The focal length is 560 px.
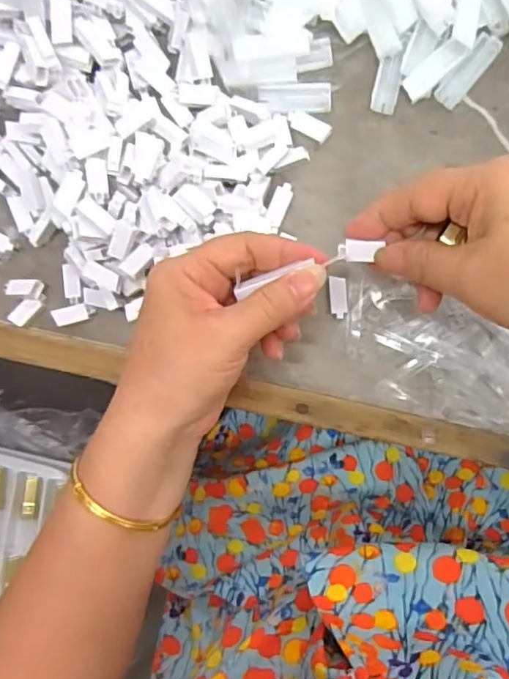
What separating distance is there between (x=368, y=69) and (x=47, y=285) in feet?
0.753

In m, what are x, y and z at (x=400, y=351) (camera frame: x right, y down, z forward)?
(0.090, 0.010, 0.327)

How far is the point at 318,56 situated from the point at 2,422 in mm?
439

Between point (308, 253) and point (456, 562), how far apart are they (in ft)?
0.563

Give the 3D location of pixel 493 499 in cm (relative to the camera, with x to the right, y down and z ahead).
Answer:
(16.8, 11.4, 35.7)

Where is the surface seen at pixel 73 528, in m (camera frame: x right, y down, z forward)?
(-0.087, 0.098, 0.282)

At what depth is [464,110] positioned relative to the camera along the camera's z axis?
0.337 metres

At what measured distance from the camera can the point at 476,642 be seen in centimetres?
23.6

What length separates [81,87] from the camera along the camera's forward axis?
1.164ft

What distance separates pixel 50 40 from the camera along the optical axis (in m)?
0.349

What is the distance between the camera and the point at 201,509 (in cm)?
40.7

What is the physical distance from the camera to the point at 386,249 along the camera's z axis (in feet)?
0.918

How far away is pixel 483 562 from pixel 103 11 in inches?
14.16

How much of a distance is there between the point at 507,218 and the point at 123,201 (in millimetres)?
210

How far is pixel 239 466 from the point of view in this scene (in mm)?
442

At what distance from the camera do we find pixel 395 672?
0.219 m

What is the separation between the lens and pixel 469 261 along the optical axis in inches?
9.22
